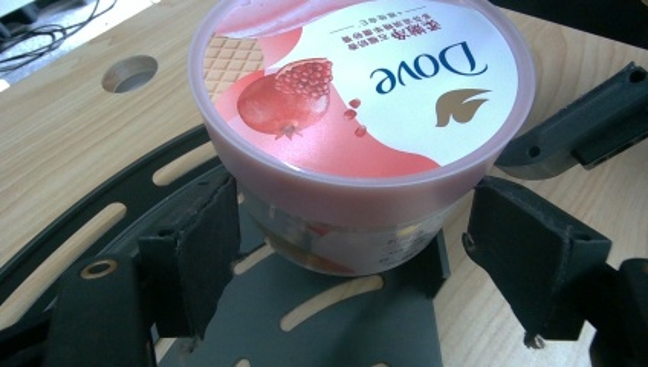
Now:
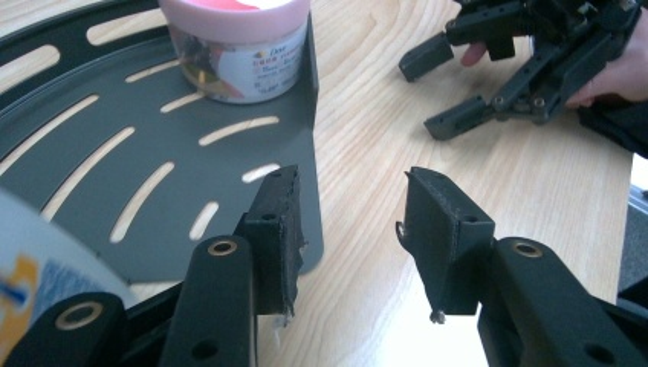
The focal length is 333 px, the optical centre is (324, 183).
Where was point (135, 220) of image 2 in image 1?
out of view
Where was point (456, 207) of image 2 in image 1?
on the gripper
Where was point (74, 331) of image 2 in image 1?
on the gripper
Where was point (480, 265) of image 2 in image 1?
on the gripper
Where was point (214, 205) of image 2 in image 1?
out of view
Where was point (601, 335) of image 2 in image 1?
on the gripper
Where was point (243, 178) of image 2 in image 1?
out of view
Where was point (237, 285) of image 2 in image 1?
on the gripper
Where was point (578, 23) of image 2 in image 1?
out of view
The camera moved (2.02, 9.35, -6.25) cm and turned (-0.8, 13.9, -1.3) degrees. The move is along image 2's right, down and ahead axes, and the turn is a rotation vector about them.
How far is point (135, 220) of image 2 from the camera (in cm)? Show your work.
Match in image 1: out of view, so can't triangulate
Depth by eye ≈ 18.2 cm
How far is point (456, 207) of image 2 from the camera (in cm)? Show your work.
Match in image 1: it moves with the camera, so can't triangulate
Depth by eye ≈ 7.9 cm
